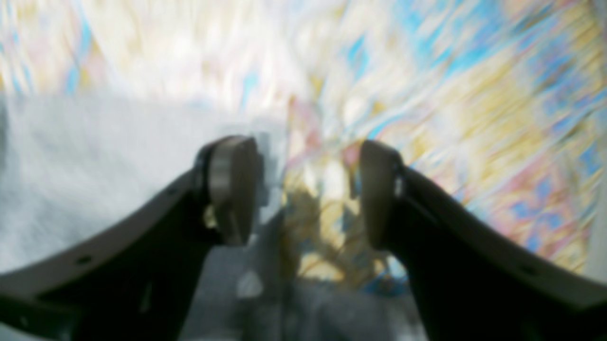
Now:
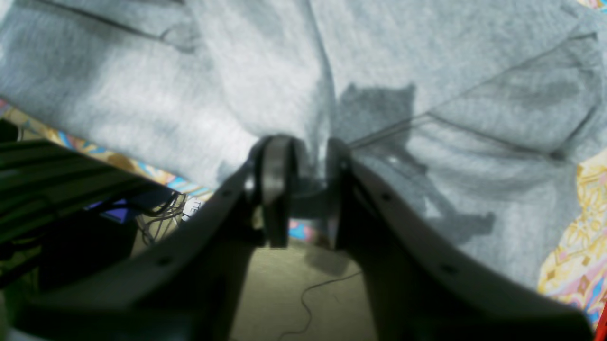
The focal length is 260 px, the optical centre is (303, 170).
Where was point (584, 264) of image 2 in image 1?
out of view
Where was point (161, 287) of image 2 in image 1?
on the gripper
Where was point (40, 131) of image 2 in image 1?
out of view
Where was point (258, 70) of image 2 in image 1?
out of view
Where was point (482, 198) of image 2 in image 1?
out of view
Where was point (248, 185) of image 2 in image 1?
on the gripper
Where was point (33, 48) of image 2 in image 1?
out of view
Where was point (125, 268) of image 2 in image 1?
on the gripper
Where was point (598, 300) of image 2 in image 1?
out of view
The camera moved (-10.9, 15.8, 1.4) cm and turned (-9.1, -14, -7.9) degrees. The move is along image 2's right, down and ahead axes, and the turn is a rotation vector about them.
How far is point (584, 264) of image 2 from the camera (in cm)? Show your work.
Match in image 1: out of view, so can't triangulate
Depth by eye: about 19.1 cm
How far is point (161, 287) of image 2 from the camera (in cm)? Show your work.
Match in image 1: it moves with the camera, so can't triangulate
Depth by eye: about 5.1 cm
